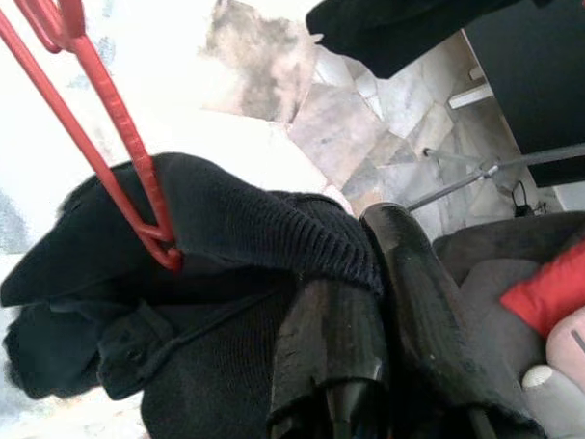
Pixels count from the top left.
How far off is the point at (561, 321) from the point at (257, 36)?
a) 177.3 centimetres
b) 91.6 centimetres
b
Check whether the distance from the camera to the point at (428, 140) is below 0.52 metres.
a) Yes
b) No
b
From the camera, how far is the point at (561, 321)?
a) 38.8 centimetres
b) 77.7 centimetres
b
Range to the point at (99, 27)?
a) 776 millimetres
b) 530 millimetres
a
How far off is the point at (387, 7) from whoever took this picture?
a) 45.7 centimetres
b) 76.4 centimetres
b
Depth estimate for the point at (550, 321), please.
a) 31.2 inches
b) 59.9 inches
a
